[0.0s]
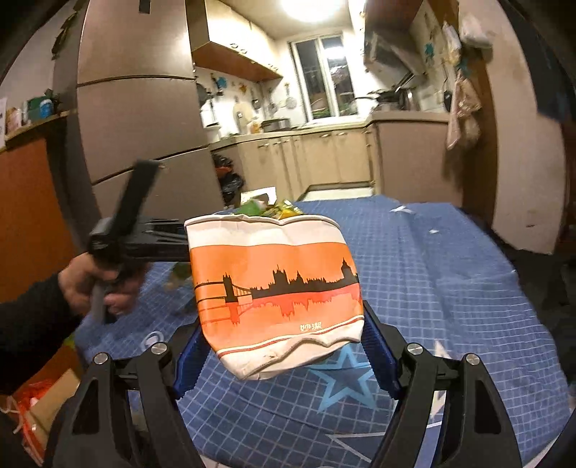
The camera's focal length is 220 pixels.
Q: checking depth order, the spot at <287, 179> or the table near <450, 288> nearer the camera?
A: the table near <450, 288>
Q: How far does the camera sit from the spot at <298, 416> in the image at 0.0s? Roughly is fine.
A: 134 mm
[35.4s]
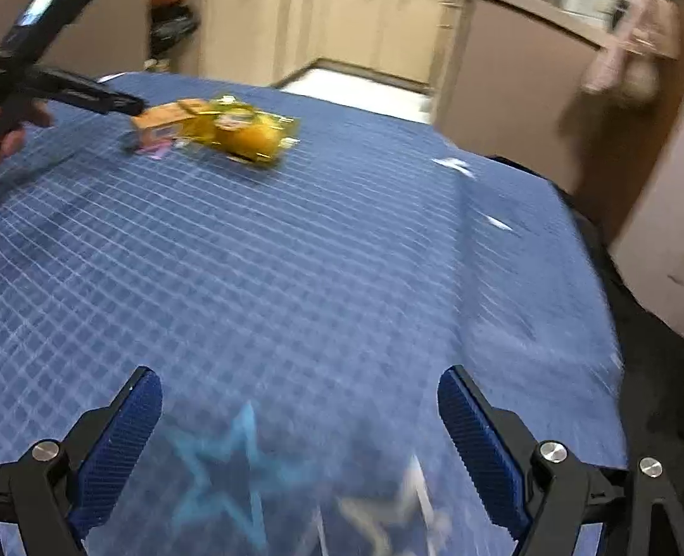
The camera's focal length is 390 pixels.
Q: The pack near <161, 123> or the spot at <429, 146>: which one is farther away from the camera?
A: the spot at <429, 146>
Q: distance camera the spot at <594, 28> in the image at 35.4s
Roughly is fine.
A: 749 mm
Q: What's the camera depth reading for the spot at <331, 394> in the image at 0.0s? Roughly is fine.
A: 148 mm
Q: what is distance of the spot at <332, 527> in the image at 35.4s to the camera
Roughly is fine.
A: 158 mm
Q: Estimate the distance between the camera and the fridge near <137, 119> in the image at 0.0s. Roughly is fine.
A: 521 mm
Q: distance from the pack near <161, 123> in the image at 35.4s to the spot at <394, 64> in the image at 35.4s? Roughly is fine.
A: 2410 mm
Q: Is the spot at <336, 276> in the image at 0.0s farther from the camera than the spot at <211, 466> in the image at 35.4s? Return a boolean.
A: false
